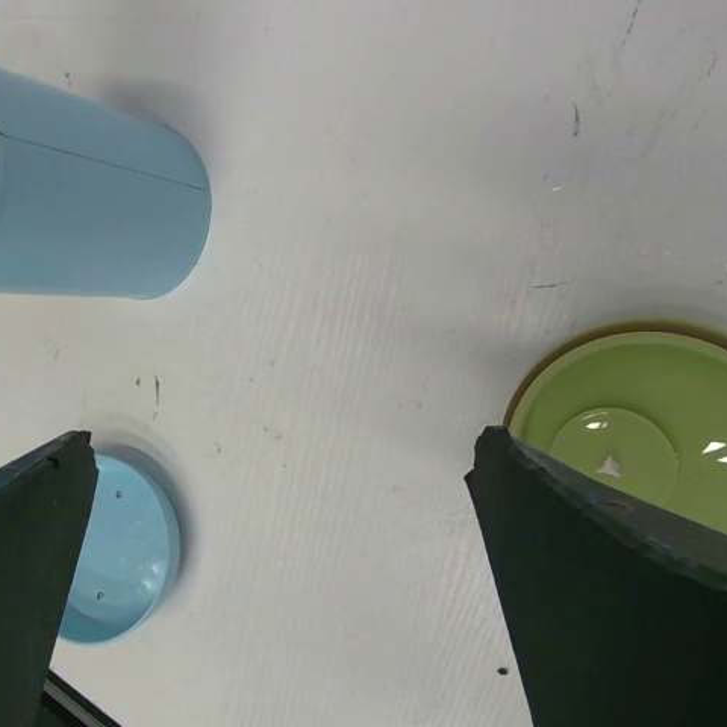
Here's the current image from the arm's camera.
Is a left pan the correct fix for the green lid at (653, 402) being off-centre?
No.
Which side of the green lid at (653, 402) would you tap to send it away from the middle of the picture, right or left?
Left.
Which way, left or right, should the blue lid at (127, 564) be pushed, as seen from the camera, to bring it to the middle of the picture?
Right.
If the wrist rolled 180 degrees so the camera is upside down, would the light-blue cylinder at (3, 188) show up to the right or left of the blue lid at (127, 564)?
Right.
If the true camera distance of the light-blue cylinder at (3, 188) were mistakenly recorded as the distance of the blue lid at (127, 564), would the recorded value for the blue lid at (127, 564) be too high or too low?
Too low.
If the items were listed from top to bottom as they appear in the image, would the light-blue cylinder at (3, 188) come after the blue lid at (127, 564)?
No.
